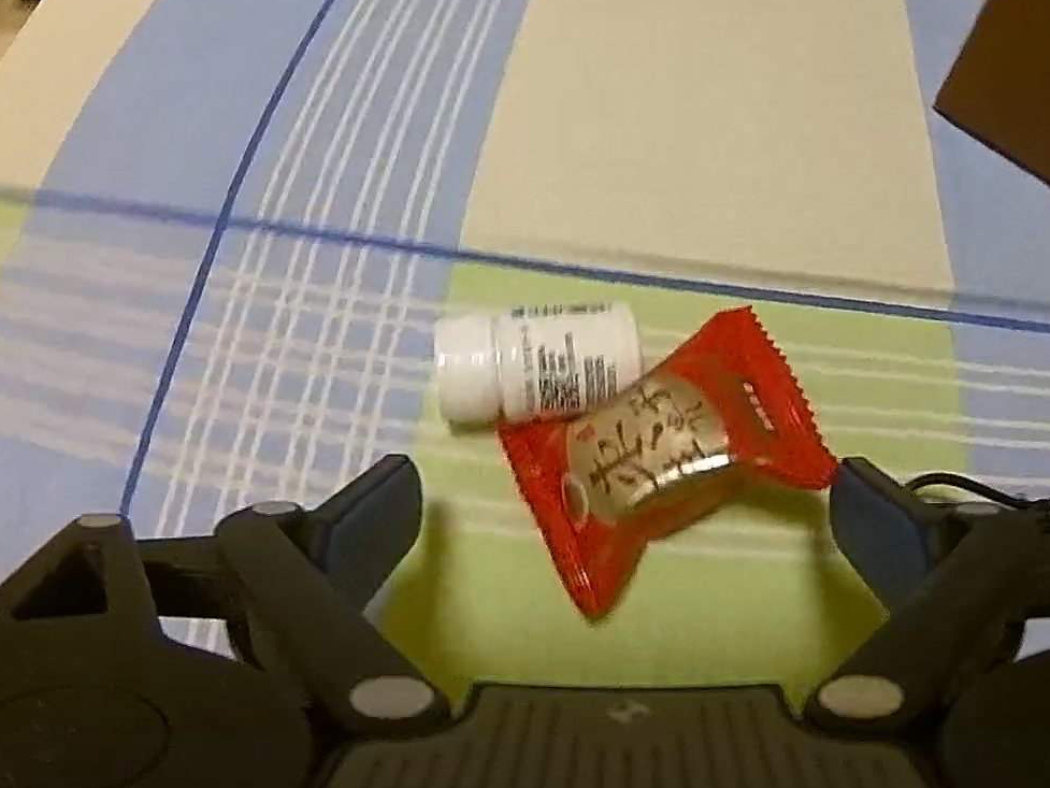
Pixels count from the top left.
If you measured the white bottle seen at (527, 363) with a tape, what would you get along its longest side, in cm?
That's around 4.7 cm.

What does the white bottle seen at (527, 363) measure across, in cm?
2.5 cm, roughly.

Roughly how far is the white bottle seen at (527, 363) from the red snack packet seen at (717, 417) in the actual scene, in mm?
I get 44 mm.

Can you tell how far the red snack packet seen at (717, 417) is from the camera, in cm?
About 16.7 cm.

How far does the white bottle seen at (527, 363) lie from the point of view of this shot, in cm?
Somewhere near 17.8 cm.

